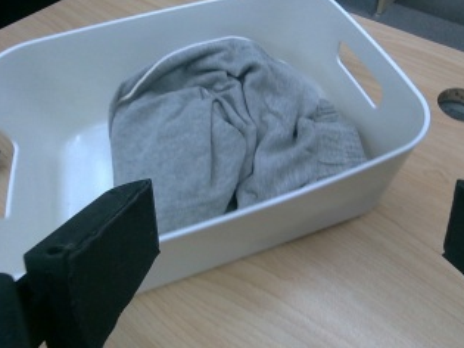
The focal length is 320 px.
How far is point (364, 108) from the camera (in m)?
0.264
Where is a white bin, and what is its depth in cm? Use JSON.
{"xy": [44, 86], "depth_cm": 26.6}
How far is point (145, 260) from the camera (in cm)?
8.1
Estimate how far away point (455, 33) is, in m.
1.369
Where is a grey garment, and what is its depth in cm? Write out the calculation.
Pixel: (227, 130)
Edge pixels: (114, 161), (316, 93)
Size in the image = sqrt((316 - 114)**2 + (161 - 93)**2) = 213 px
Real size ~ 18.6 cm
Distance from the camera = focal length * real size / size in the image = 320 * 18.6 / 213 = 27.9 cm
